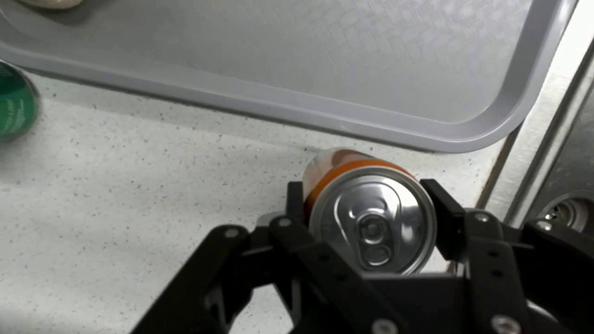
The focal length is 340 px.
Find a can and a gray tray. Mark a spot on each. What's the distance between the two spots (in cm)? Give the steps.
Can: pixel (370, 210), depth ≈ 14.9 cm
Gray tray: pixel (415, 73), depth ≈ 25.3 cm
Difference across the image ≈ 10.4 cm
Depth difference = 25.3 − 14.9 = 10.4 cm
Total distance = √(difference across the image² + depth difference²) = √(10.4² + 10.4²) = 14.7 cm
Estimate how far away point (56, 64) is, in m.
0.234
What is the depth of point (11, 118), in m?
0.233
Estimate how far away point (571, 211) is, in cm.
28.7
